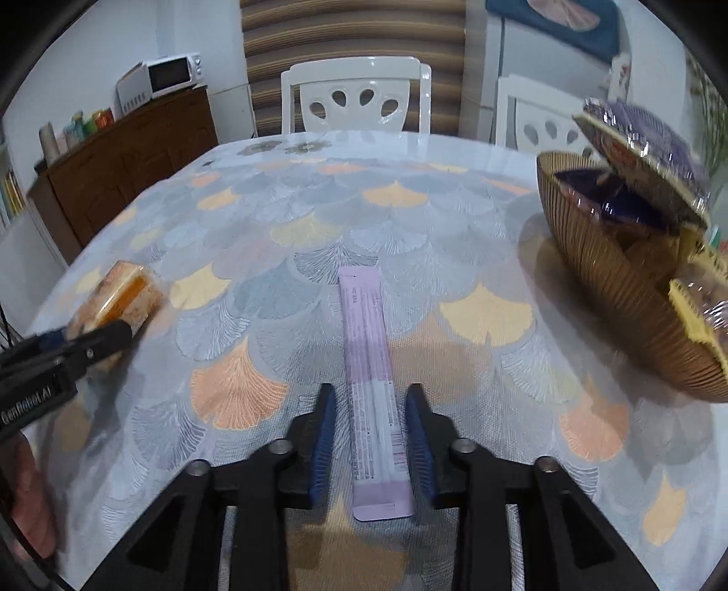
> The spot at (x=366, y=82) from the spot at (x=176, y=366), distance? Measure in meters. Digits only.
0.682
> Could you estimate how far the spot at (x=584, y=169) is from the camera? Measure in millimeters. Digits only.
136
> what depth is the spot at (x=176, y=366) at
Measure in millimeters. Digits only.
132
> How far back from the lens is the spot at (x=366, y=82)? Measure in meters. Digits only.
0.472
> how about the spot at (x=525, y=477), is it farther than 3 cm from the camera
Yes
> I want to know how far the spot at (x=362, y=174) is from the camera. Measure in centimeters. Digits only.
26.6
